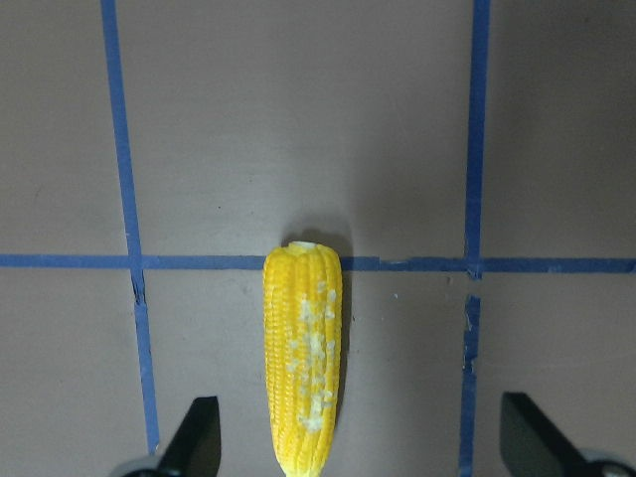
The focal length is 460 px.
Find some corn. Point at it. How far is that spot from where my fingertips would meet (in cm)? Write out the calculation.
Where the fingertips would meet: pixel (356, 405), depth ~ 16.0 cm
Corn: pixel (301, 270), depth ~ 27.8 cm
Forward = object depth - fingertip depth = 27.8 - 16.0 = 11.8 cm
Right of the fingertips ~ -2.4 cm
Down from the fingertips ~ -3.9 cm
Total distance = sqrt(forward**2 + right**2 + down**2) = sqrt(11.8**2 + (-2.4)**2 + (-3.9)**2) = 12.7 cm
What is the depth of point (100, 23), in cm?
30.3
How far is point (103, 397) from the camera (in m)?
0.361
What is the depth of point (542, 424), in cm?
12.3
